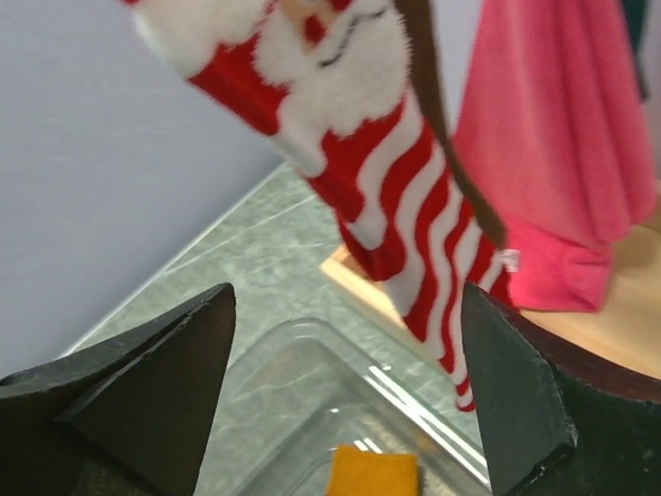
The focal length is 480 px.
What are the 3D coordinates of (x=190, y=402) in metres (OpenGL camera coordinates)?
(-0.033, -0.037, -0.116)

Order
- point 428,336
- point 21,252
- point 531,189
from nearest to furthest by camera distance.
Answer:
point 428,336 → point 531,189 → point 21,252

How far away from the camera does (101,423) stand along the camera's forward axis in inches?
3.11

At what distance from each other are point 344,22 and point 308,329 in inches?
11.54

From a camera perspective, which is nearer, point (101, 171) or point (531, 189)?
point (531, 189)

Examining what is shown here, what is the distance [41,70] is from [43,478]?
0.541m

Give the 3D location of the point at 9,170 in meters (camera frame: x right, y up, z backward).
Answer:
(-0.337, 0.082, -0.514)

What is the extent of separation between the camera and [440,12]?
0.473 metres

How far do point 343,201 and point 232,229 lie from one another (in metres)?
0.509

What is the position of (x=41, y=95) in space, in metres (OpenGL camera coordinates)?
(-0.299, 0.158, -0.503)

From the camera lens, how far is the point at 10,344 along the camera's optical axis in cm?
59.1

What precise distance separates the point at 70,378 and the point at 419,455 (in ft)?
1.129

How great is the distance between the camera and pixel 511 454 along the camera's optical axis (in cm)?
9.7

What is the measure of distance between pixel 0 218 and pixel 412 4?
52.0cm

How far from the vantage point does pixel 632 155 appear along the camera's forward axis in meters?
0.309

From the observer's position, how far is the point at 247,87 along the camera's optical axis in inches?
3.87

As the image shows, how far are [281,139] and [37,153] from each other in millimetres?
517

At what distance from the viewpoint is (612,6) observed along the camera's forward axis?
24.7 centimetres

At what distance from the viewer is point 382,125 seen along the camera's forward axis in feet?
0.448

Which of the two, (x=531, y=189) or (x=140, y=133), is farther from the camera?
(x=140, y=133)

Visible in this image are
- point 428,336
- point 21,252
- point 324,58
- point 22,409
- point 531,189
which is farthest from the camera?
point 21,252

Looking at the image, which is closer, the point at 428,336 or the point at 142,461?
the point at 142,461

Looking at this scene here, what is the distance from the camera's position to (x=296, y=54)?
10.7 cm
